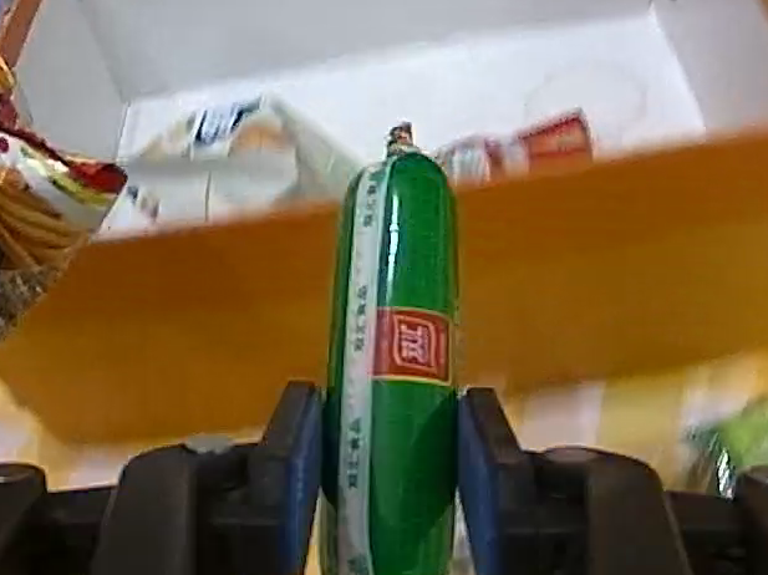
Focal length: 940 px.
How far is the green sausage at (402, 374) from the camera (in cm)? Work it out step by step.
True size ≈ 1.9 cm
Edge pixels: (329, 372), (454, 376)
Size in pixels = √((454 - 329)² + (376 - 372)²) = 125 px
Distance from the camera = focal length × true size / size in pixels = 940 × 1.9 / 125 = 14.3 cm
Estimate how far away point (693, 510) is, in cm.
9.2
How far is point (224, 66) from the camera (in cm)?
48.3
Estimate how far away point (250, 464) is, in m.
0.105
